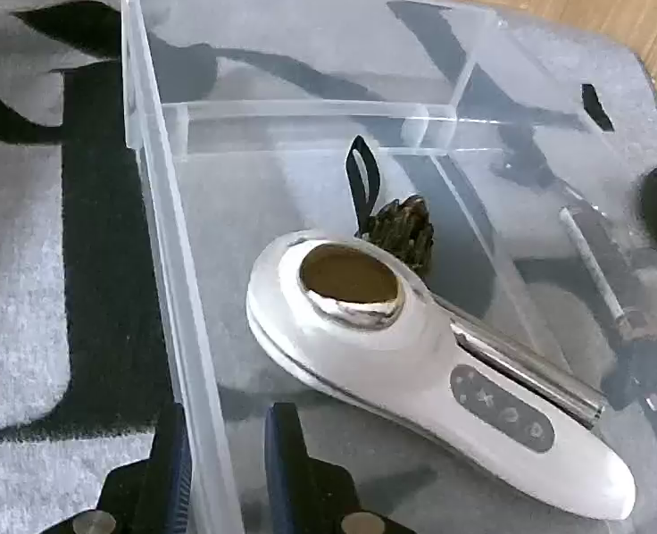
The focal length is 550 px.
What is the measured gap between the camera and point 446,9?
210 mm

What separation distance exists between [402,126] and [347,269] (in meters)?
0.127

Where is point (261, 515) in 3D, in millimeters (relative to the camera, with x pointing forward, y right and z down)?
(140, -16, 68)

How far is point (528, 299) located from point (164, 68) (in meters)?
0.173

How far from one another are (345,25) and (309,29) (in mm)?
15

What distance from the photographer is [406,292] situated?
0.154 metres

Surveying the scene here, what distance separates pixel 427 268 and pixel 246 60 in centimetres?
10.6

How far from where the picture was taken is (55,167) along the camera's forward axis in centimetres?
20.0

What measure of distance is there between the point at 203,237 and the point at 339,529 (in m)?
0.138

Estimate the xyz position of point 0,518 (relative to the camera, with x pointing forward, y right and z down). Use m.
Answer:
(0.117, -0.086, 0.068)

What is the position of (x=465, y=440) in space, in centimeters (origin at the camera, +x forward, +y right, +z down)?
(15.0, 4.1, 4.9)

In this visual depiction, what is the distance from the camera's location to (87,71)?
24.3cm

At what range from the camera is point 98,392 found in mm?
149

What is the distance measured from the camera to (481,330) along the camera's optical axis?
16.7cm

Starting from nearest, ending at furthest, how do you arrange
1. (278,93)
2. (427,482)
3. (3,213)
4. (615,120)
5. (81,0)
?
1. (427,482)
2. (3,213)
3. (278,93)
4. (81,0)
5. (615,120)

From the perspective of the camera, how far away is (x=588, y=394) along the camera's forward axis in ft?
0.577

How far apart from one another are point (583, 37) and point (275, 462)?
43.1 cm

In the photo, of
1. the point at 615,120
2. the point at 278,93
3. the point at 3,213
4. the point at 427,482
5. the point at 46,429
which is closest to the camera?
the point at 46,429

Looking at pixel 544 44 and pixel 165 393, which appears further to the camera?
pixel 544 44

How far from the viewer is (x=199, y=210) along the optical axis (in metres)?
0.204

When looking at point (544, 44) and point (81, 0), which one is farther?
point (544, 44)

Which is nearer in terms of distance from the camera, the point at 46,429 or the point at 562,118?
the point at 46,429

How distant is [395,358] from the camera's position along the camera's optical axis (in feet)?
0.475
